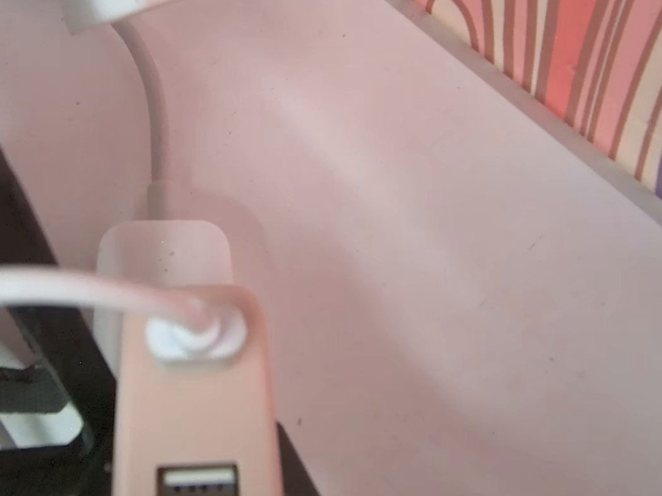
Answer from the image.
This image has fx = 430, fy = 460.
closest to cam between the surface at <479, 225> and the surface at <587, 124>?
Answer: surface at <479, 225>
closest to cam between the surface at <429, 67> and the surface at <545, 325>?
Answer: surface at <545, 325>
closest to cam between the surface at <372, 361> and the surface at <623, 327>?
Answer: surface at <372, 361>
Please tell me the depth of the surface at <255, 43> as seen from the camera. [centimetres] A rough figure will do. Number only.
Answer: 19
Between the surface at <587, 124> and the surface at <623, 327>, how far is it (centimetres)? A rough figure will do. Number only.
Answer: 11
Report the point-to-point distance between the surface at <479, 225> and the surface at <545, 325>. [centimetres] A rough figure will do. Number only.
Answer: 4
